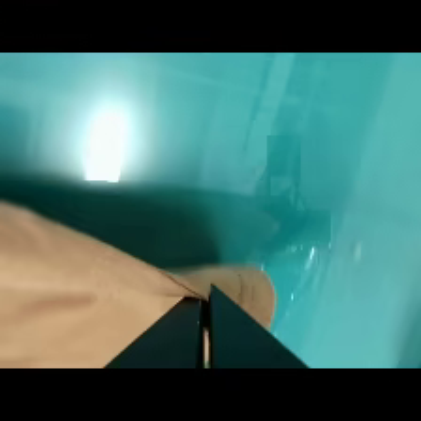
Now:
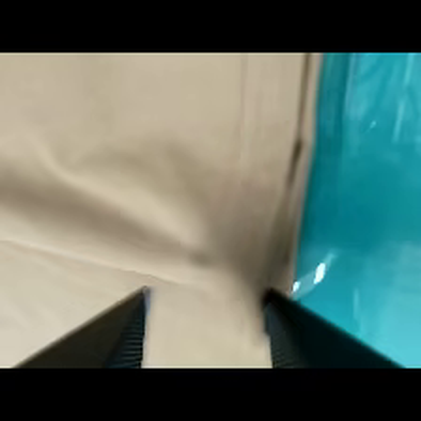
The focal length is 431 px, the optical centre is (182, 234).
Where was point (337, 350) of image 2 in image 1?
on the gripper
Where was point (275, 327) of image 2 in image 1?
on the gripper
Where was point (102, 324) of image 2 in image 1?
on the gripper
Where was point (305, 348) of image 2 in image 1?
on the gripper
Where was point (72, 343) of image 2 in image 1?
on the gripper
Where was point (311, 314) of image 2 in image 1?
on the gripper
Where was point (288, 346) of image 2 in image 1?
on the gripper
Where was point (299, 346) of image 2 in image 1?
on the gripper
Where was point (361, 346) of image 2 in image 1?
on the gripper
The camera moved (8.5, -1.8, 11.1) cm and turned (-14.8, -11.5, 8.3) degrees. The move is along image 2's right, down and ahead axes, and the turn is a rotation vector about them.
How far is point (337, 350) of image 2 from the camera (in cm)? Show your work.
Same point in image 1: it moves with the camera, so can't triangulate
Depth by eye ≈ 11.2 cm
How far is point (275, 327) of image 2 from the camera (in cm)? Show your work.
Same point in image 1: it moves with the camera, so can't triangulate
Depth by eye ≈ 15.2 cm
